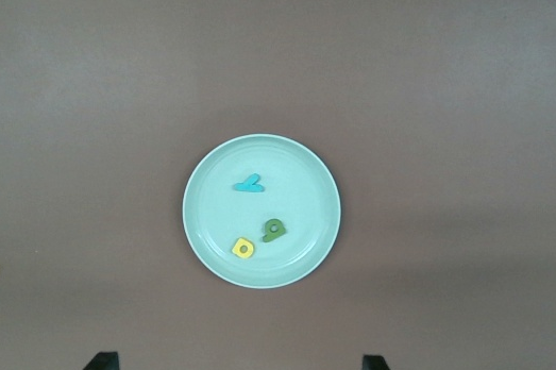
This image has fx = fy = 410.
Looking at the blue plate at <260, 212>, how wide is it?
19.8 cm
